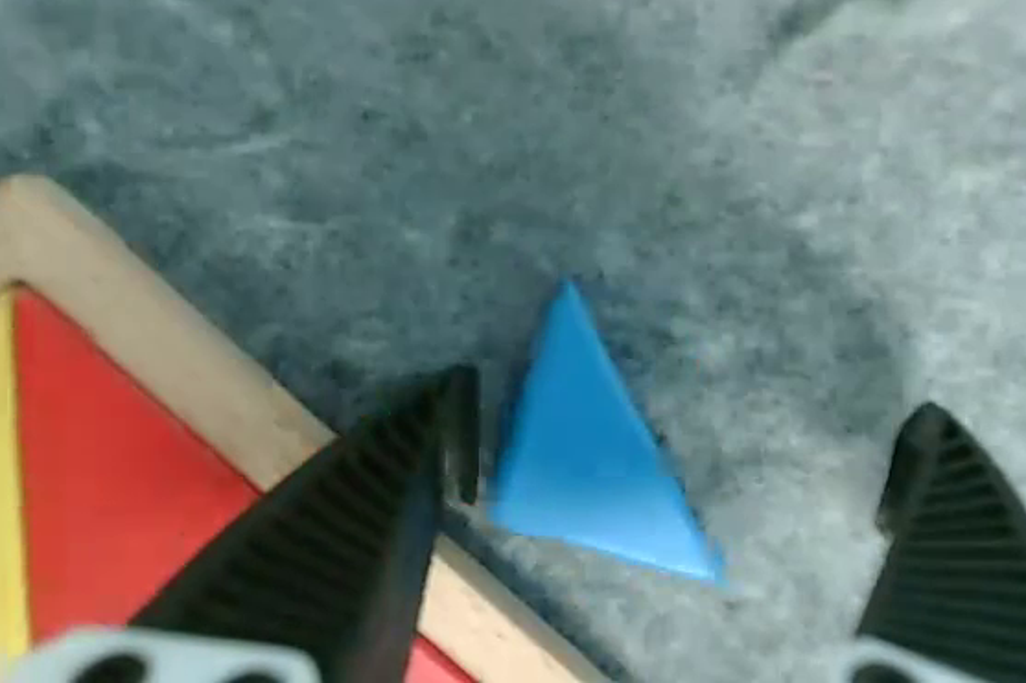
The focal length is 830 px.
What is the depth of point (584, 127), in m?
0.116
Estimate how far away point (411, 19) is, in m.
0.113
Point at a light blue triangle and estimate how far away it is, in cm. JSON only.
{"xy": [590, 455], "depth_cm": 11.0}
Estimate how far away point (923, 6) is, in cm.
11.8
